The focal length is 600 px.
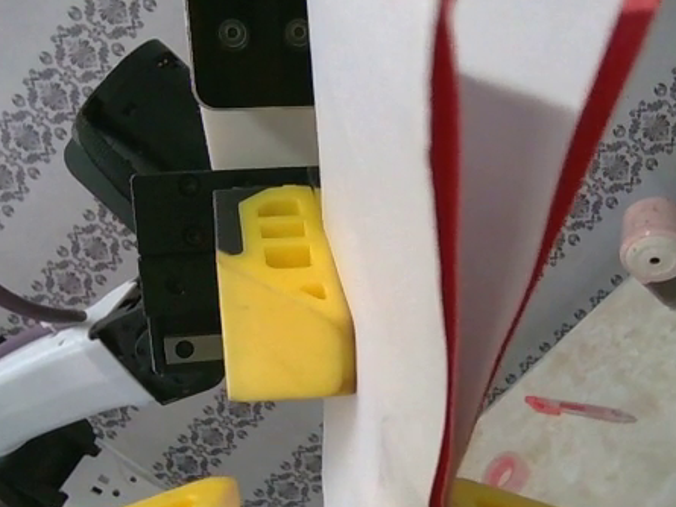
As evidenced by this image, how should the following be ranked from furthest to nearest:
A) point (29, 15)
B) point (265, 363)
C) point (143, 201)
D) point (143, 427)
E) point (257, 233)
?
1. point (143, 427)
2. point (29, 15)
3. point (143, 201)
4. point (257, 233)
5. point (265, 363)

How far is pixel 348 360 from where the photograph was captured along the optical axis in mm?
110

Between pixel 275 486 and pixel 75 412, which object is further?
pixel 275 486

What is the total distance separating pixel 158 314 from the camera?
183mm

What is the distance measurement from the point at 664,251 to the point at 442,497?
1.737 ft

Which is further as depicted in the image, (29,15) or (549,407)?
(29,15)

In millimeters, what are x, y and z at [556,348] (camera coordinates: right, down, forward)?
(246, 107, 670)

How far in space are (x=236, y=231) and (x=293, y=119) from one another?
0.058 metres

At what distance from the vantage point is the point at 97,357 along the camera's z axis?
32.5 cm

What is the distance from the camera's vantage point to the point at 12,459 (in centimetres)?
41.6

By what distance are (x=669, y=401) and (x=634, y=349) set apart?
0.274ft

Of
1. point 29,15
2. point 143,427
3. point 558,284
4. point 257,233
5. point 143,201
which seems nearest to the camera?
point 257,233

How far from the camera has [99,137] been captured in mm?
239

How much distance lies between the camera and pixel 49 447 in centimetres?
43.6

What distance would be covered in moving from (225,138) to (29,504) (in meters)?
0.367

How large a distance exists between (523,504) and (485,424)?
0.638 meters

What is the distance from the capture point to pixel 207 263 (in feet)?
0.599

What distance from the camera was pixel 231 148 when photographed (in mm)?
184

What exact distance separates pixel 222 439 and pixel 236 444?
2.0 centimetres

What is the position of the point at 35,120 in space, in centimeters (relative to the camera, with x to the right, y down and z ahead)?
(-34.4, -15.1, 67.9)

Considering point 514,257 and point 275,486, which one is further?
point 275,486

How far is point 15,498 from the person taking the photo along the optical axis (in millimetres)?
408

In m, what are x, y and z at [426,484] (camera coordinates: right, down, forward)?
(0.010, 0.027, 0.068)
